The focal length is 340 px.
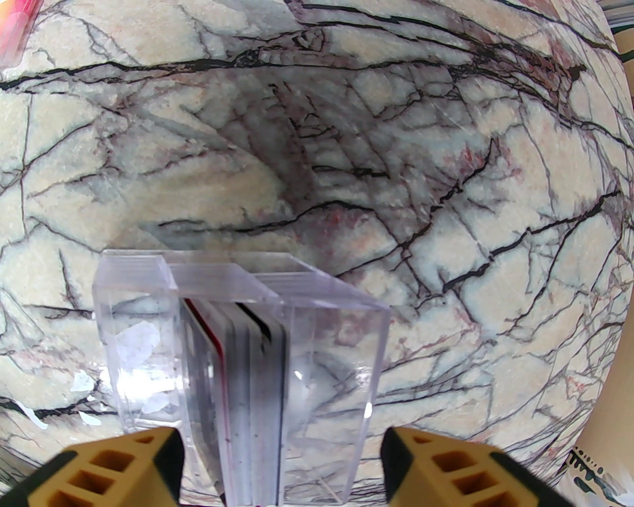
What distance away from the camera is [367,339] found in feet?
0.558

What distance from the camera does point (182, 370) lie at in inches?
6.37

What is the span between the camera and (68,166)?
0.441 ft

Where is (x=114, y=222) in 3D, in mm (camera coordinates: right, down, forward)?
(-82, -16, 143)

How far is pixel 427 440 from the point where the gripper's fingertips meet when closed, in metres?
0.040

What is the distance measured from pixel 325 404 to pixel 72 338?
149 mm

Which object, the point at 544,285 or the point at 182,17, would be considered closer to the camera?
the point at 182,17

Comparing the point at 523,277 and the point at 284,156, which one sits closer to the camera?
the point at 284,156

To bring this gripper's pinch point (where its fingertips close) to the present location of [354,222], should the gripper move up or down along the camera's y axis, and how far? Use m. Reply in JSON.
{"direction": "up", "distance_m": 0.065}

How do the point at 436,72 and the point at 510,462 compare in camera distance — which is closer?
the point at 510,462

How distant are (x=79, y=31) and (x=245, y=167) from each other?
0.128m

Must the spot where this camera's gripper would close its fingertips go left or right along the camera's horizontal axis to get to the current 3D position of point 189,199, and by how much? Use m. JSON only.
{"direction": "left", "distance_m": 0.046}

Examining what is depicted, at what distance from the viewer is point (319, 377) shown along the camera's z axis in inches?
6.75

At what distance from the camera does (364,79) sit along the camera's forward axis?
143 millimetres

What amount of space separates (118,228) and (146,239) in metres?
0.016

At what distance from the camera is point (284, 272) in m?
0.156

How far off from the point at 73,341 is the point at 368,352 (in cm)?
16.5

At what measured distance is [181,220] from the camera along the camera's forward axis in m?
0.147

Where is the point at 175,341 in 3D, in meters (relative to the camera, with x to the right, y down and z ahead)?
(-0.056, 0.043, 0.158)

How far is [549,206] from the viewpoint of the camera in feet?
0.559

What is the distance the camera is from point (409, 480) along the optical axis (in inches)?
2.53

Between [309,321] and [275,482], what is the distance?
0.083 meters

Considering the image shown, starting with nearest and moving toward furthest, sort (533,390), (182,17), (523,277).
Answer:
(182,17) → (523,277) → (533,390)

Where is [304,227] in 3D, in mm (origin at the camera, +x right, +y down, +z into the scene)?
(9, -13, 155)

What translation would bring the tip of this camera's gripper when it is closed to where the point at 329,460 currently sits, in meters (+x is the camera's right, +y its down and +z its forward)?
(0.026, 0.086, 0.097)

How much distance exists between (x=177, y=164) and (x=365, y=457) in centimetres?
21.3

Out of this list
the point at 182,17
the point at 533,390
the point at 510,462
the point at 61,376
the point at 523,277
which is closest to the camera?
the point at 510,462
